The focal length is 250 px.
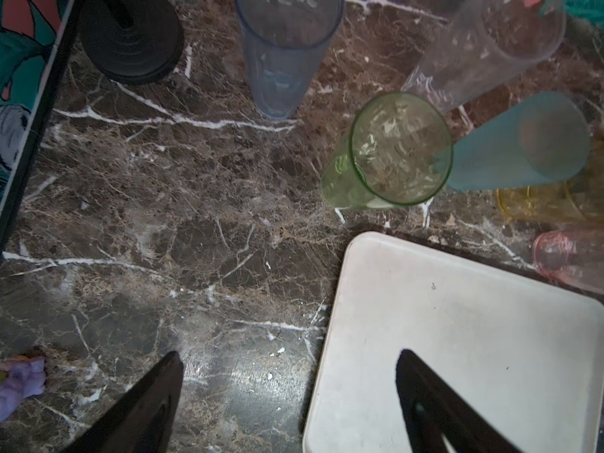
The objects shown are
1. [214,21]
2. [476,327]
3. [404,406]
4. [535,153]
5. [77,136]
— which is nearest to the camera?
[404,406]

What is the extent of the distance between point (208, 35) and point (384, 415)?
19.36 inches

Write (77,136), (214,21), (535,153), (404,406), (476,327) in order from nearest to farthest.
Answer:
(404,406) < (535,153) < (77,136) < (214,21) < (476,327)

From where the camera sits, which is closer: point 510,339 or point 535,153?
point 535,153

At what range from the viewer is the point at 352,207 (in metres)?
0.274

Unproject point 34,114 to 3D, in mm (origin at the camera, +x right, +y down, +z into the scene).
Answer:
(-355, -138, 312)

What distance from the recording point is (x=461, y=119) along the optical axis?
0.365 m

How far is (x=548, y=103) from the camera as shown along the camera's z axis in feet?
0.812

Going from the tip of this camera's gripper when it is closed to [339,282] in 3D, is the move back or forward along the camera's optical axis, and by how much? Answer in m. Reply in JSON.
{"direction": "forward", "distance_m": 0.215}

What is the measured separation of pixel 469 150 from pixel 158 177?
36.3cm

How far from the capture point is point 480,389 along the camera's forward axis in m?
0.344

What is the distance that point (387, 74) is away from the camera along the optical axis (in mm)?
349

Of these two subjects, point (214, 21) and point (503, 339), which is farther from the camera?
point (503, 339)

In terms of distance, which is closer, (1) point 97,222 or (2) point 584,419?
(1) point 97,222

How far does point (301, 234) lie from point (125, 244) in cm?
20.6

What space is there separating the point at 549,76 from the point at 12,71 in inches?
28.35

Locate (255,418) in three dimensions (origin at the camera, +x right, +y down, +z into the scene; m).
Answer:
(-0.055, 0.209, 0.298)

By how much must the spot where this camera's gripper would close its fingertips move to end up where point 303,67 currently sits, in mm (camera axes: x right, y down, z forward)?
(6, -173, 113)

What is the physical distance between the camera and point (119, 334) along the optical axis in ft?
0.910

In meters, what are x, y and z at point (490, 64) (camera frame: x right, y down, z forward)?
(0.162, -0.130, 0.224)

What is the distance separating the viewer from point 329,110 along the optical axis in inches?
13.08

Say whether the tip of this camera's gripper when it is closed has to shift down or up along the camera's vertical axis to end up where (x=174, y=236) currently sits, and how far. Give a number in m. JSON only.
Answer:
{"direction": "up", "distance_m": 0.037}

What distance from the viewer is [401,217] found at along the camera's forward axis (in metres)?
0.342

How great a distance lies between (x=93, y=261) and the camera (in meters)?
0.276

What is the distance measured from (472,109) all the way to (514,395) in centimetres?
36.3

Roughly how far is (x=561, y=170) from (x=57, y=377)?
54.3 cm

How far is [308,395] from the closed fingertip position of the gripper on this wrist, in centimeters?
25.6
